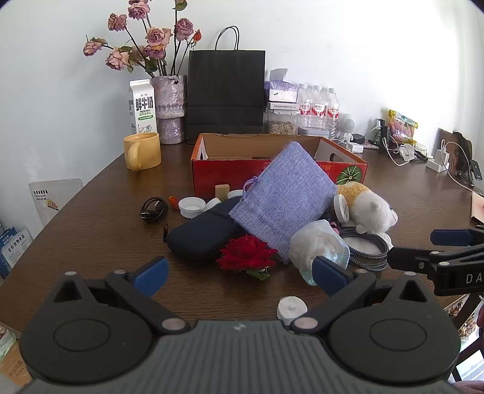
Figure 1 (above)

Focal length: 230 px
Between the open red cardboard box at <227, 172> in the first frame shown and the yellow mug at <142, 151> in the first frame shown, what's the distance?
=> 0.257 meters.
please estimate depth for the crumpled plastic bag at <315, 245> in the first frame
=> 0.202 meters.
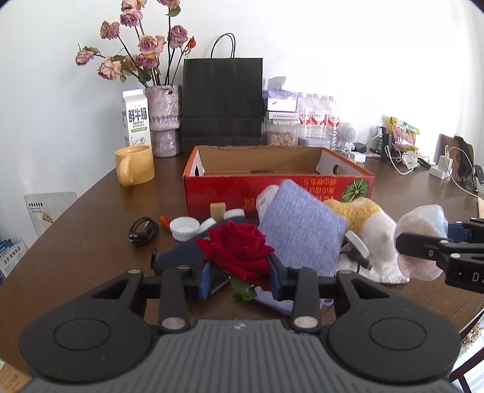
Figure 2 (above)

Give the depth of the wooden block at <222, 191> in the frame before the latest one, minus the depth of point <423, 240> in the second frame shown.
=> 0.232 meters.
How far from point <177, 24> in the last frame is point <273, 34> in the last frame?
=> 0.349 meters.
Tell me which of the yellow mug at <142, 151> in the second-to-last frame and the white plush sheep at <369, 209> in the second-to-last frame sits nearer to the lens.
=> The white plush sheep.
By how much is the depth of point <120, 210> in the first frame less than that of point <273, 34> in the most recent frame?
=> 0.304 meters.
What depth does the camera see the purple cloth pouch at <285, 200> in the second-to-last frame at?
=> 0.268 meters.
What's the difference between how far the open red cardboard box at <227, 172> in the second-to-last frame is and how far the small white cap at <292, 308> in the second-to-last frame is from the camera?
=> 0.177 meters.
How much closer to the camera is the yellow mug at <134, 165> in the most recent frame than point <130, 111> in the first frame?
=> 0.170 meters.
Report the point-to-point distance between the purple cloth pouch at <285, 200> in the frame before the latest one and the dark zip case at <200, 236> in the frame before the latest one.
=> 0.108 meters.
